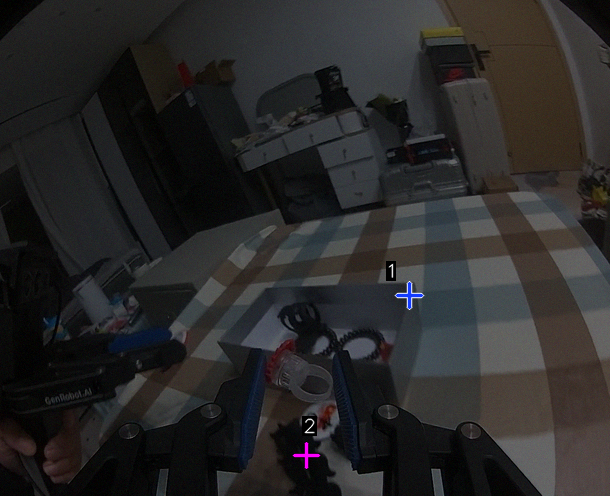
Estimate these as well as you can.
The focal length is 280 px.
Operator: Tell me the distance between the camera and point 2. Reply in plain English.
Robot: By my estimate, point 2 is 16.8cm from the camera.
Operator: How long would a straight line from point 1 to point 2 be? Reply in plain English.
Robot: Point 1 and point 2 are 15.7cm apart.
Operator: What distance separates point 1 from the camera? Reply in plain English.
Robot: Point 1 has a depth from the camera of 22.2cm.
